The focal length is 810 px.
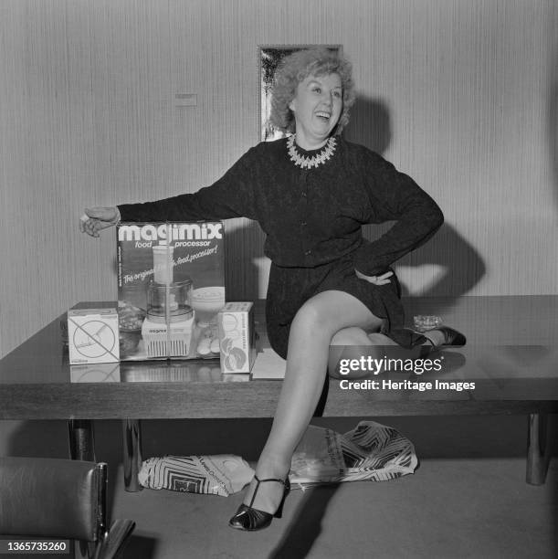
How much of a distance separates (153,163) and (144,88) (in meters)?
0.32

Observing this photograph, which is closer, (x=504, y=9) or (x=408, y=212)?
(x=408, y=212)

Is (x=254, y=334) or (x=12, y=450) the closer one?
(x=254, y=334)

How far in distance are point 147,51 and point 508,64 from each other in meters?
1.52

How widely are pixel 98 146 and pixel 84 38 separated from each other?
1.46ft

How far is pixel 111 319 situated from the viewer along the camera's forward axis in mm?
2107

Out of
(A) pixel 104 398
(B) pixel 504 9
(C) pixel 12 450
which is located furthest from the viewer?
(B) pixel 504 9

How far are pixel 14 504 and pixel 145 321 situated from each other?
88 cm

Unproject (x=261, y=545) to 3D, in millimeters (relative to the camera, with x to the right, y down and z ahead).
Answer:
(-47, 720, 2182)

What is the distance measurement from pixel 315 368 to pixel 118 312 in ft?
1.95

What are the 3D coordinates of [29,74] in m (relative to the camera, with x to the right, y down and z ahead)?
(-1.05, -0.86, 3.39)

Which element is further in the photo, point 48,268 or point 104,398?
point 48,268

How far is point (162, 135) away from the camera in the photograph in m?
3.41

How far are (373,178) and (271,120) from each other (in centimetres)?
40

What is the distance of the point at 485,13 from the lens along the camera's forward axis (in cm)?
339

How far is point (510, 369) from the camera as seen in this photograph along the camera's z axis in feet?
6.82

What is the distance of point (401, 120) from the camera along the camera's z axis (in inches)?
135

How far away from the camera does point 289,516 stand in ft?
7.75

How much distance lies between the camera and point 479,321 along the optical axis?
265 centimetres

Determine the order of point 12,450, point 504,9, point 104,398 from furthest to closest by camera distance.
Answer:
point 504,9 → point 12,450 → point 104,398

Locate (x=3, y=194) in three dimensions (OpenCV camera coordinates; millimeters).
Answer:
(-1185, -367, 3465)

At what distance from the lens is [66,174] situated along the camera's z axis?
11.3ft

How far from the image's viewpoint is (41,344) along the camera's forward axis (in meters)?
2.40
